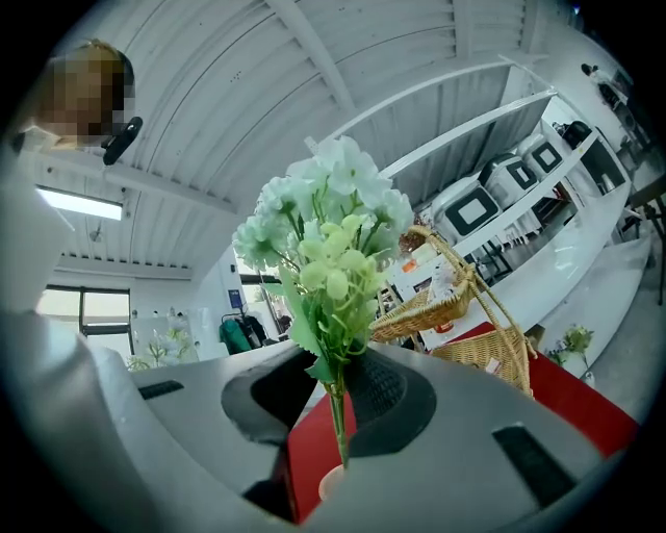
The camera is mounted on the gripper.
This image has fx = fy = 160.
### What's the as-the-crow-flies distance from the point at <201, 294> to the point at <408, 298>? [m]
roughly 3.67 m

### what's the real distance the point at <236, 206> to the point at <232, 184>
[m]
roughly 0.37 m

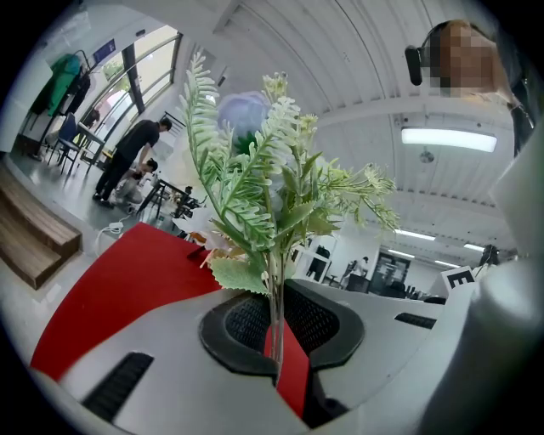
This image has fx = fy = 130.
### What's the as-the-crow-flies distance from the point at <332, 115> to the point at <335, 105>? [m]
roughly 0.14 m

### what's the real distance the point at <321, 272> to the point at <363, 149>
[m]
roughly 2.23 m

